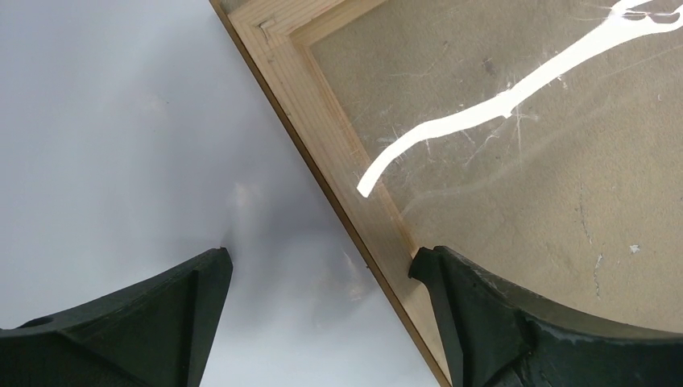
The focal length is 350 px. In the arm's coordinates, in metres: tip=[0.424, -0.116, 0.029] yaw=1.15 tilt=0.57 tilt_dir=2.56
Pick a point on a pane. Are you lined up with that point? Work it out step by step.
Pane: at (544, 189)
Spot straight below the gripper: (326, 242)
Error right in the image: about 0.109 m
Error up in the image: about 0.021 m
Image right, in the arm's axes = (cos(yaw), sin(yaw)) = (cos(1.15), sin(1.15)) = (0.408, 0.913)
Image up, in the arm's axes = (-sin(yaw), cos(yaw)) = (-0.913, 0.408)
Move = error right * image right + error up * image up = 0.109 * (0.408, 0.913) + 0.021 * (-0.913, 0.408) = (0.025, 0.108) m
Goal = tip + move = (0.424, -0.116) + (0.025, 0.108) = (0.449, -0.008) m
Distance to move = sqrt(0.025^2 + 0.108^2) = 0.111 m
Lined up (within 0.02 m)? 0.111 >= 0.02, so no
